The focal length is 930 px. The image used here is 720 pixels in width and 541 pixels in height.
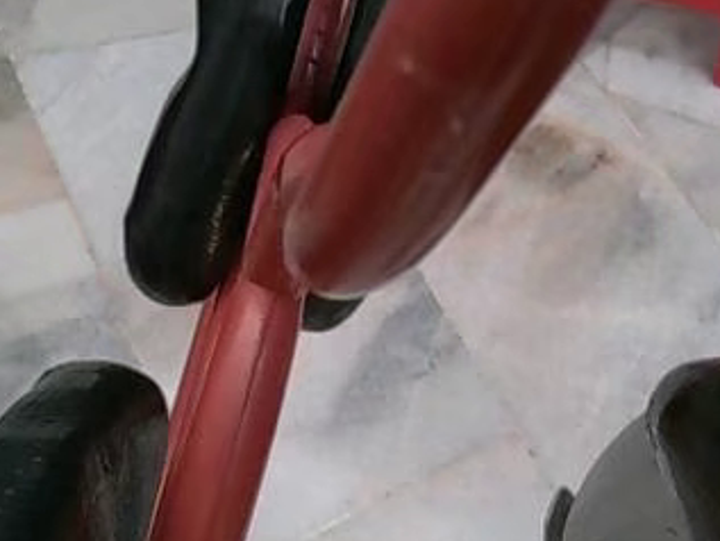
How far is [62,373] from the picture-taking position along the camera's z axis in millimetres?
87

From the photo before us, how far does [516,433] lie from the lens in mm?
879

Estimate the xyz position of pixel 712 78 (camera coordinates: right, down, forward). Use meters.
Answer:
(0.405, -0.218, 1.080)

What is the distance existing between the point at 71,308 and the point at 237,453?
0.913m

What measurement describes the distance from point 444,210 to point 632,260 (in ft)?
3.060

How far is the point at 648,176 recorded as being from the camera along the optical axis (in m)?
1.018

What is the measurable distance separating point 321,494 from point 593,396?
0.285 m

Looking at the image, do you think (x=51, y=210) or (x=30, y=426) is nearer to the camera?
(x=30, y=426)

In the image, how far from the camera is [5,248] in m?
0.994

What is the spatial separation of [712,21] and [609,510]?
83.8 cm

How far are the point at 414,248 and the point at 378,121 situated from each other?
11mm

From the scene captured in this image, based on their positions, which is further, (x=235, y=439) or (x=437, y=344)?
(x=437, y=344)

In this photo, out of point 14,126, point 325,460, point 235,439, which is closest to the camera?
point 235,439

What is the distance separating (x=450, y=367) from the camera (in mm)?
913

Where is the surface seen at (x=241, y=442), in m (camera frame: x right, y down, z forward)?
(-0.013, 0.019, 0.097)

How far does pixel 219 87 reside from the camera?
112mm

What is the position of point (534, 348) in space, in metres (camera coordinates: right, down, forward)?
(0.176, 0.082, 0.922)

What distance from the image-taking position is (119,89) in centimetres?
108.1

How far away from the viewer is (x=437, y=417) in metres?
0.888

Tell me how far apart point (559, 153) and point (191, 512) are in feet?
3.233

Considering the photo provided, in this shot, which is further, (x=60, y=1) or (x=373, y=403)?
(x=60, y=1)

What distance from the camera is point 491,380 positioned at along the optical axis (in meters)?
0.906

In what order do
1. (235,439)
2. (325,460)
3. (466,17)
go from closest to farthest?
(466,17), (235,439), (325,460)
